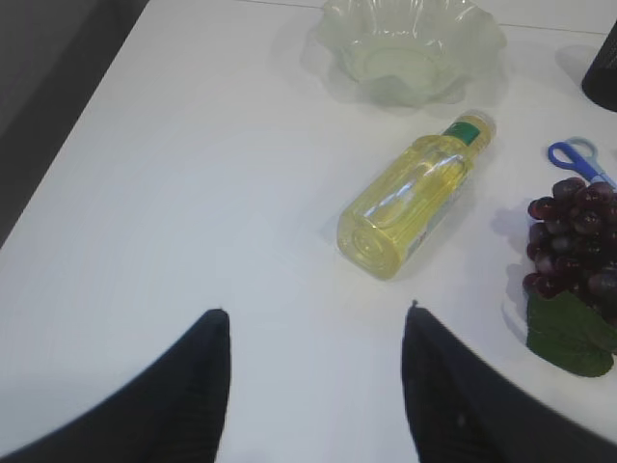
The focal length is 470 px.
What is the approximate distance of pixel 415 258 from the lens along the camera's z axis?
415 mm

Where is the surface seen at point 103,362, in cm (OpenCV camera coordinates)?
(-15.0, 10.7, 35.0)

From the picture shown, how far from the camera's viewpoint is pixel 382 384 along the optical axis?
1.135 ft

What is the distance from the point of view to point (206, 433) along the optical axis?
0.098 metres

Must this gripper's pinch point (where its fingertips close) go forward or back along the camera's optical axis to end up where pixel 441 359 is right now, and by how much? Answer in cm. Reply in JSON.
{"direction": "back", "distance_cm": 3.0}

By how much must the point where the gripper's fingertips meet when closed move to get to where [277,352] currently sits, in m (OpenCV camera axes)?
(-0.026, 0.071, 0.238)

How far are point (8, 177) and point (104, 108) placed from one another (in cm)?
24.0

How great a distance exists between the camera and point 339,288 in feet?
1.290

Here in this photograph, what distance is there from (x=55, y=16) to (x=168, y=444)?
2.530 feet

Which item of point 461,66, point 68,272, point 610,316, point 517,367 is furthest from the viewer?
point 461,66

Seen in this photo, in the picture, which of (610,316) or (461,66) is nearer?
(610,316)

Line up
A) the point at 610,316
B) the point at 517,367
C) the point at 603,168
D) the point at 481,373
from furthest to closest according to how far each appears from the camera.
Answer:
the point at 603,168, the point at 517,367, the point at 610,316, the point at 481,373

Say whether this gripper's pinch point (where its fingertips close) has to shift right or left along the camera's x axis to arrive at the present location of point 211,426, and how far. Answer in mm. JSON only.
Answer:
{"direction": "left", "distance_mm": 23}

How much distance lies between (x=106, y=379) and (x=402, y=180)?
0.892 feet

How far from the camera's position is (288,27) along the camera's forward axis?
24.79 inches

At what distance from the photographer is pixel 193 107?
0.525 meters

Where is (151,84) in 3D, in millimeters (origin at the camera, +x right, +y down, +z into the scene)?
(-180, -151, 548)

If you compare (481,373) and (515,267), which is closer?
(481,373)

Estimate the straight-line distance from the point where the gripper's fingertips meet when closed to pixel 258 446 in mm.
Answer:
235

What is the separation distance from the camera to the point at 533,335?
0.360 metres

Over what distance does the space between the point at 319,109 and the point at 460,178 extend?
188 millimetres

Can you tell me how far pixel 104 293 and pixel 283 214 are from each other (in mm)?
164

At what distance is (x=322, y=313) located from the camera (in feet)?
1.245

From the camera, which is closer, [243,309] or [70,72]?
[243,309]

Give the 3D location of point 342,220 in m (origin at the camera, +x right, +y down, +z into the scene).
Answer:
(0.028, 0.004, 0.388)

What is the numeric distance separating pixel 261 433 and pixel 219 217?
190 mm

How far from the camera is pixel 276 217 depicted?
437 mm
